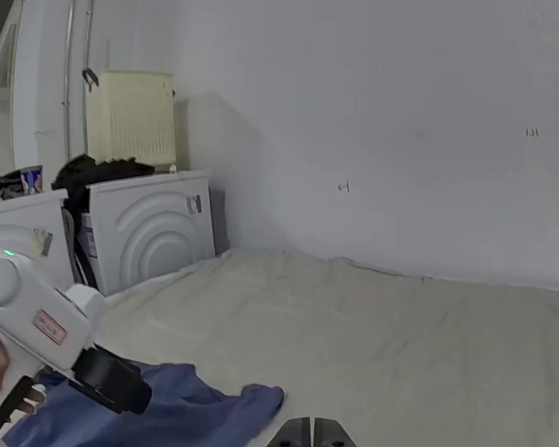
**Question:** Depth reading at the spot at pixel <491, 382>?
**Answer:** That's 0.418 m.

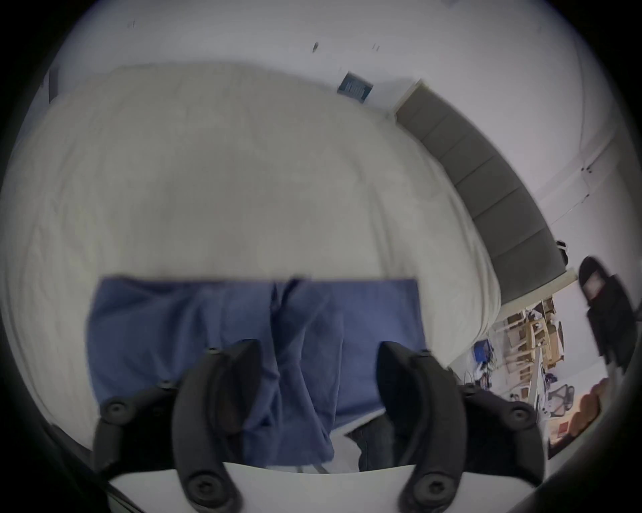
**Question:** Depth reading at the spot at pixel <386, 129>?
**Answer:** That's 0.650 m.

